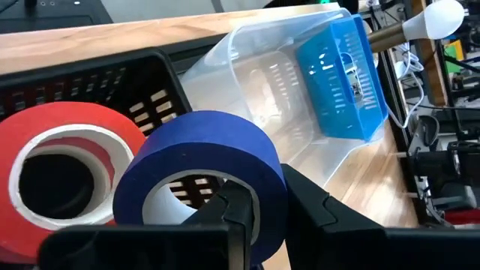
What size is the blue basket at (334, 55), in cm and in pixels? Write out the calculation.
Actual span ≈ 13.6 cm
Edges: (325, 26), (359, 138)
Span in pixels = √((359 − 325)² + (138 − 26)²) = 117 px
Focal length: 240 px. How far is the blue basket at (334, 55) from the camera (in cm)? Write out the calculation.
Distance from the camera = focal length × actual span ÷ span in pixels = 240 × 13.6 ÷ 117 = 27.9 cm
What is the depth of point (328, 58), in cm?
28.1
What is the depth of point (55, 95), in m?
0.104
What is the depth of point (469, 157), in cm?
48.7
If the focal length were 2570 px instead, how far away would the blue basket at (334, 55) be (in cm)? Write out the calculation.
Distance from the camera = focal length × actual span ÷ span in pixels = 2570 × 13.6 ÷ 117 = 298.7 cm
